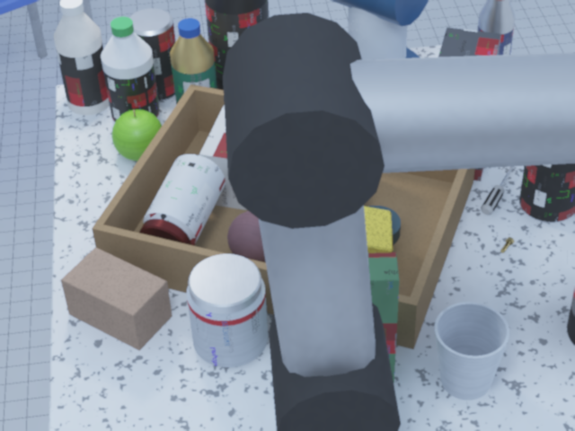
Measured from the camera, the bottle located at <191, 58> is 1.55 meters away.
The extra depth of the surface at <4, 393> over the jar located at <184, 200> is 1.03 meters.
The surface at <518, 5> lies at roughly 3.41 meters from the camera.
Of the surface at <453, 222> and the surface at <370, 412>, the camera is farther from the surface at <453, 222>.
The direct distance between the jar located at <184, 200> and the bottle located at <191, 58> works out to 0.26 meters.
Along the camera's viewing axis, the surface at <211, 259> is 1.28 meters out.
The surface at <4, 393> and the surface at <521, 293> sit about 1.38 meters from each other.
